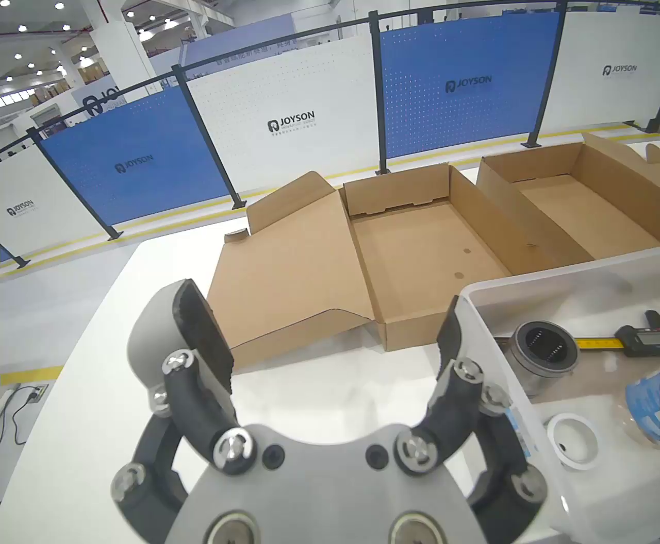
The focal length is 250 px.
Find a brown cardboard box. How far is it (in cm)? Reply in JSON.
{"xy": [326, 261], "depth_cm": 35.2}
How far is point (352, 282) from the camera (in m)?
0.306
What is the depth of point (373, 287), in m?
0.375
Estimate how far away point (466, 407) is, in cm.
7.3
